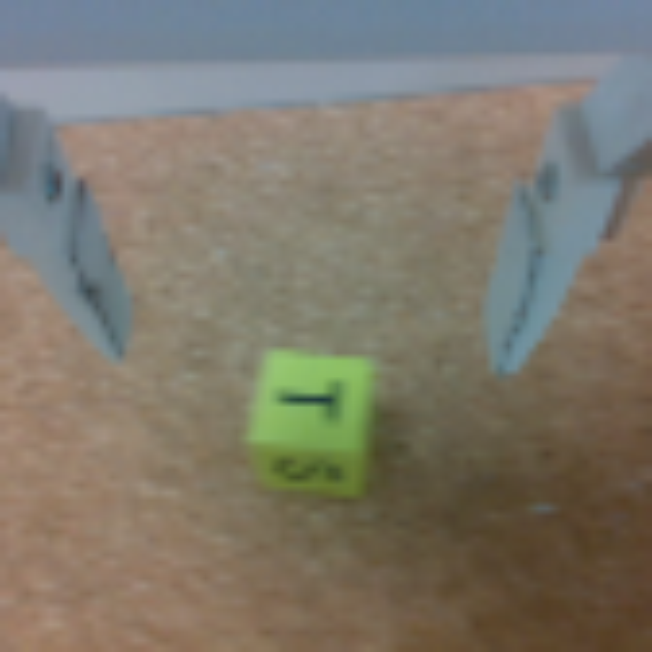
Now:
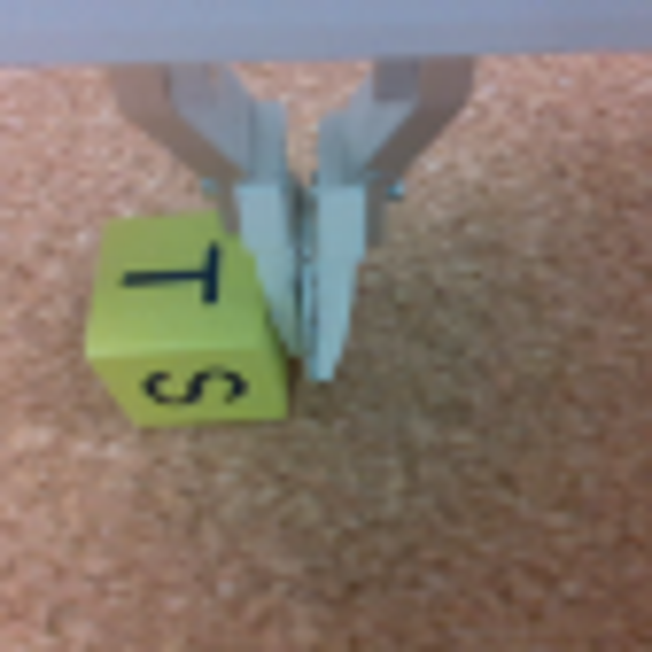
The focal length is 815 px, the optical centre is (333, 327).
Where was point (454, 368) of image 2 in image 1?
[179, 447]
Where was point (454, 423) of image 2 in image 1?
[175, 483]
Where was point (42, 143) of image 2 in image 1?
out of view
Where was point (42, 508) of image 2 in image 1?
out of view
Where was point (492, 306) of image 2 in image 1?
[208, 404]
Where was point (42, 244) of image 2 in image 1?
out of view
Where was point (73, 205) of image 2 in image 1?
out of view
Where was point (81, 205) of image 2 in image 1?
out of view
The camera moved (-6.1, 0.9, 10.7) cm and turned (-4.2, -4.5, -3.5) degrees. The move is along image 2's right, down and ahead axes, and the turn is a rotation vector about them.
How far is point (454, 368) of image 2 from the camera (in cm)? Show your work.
Match in image 1: (179, 447)
Lens distortion: small
Without the rotation = (179, 447) rotated by (4.2, 4.5, 3.5) degrees = (240, 378)
Parallax in x = 240 − 454 = -214 px
Pixels from centre = 240 − 333 = -93 px
Depth = (focal length × move right − pixels from centre × move ahead) ÷ parallax = (815 × (-6.1) − (-93) × 10.7) ÷ (-214) = (-4971.5 − (-995.1)) ÷ (-214) = -3976.4 ÷ (-214) = 18.6 cm
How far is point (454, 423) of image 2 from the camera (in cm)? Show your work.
Match in image 1: (175, 483)
Lens distortion: small
Without the rotation = (175, 483) rotated by (4.2, 4.5, 3.5) degrees = (235, 413)
Parallax in x = 235 − 454 = -219 px
Pixels from centre = 235 − 333 = -98 px
Depth = (focal length × move right − pixels from centre × move ahead) ÷ parallax = (815 × (-6.1) − (-98) × 10.7) ÷ (-219) = (-4971.5 − (-1048.6)) ÷ (-219) = -3922.9 ÷ (-219) = 17.9 cm
